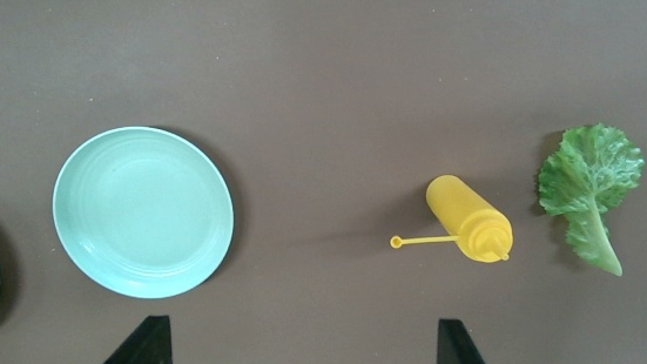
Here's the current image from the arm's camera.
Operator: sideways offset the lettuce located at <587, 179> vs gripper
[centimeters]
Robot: 29.2 centimeters to the right, roughly.
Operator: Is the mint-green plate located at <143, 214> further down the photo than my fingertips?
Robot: No.
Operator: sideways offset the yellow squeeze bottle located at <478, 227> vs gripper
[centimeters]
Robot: 13.1 centimeters to the right, roughly.
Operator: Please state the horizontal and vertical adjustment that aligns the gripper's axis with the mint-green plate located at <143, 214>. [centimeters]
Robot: The gripper should go 21.0 centimeters to the left and 4.0 centimeters down.
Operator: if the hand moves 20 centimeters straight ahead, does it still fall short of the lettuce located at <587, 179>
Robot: yes
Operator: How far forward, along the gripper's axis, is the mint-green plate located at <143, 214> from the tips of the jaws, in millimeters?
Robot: 357 millimeters in the pointing direction.
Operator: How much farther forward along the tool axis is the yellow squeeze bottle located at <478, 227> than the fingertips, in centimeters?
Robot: Around 21.8 centimeters forward.
